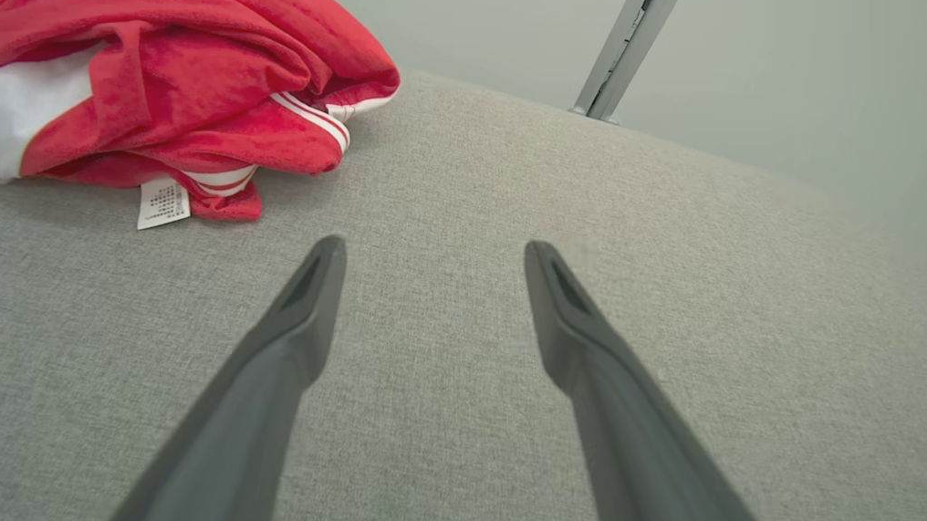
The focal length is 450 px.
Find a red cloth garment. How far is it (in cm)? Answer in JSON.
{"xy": [143, 58], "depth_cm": 19.0}
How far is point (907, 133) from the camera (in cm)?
82.4
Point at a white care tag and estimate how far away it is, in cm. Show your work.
Pixel: (163, 209)
Opposite edges: (140, 206), (187, 194)
Size in the image = √((187 - 140)² + (206 - 194)²) = 49 px
Physical size ≈ 2.6 cm
Distance = focal length × physical size / size in the image = 450 × 2.6 / 49 = 23.9 cm
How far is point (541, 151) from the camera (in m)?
0.370
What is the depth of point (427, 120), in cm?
36.2
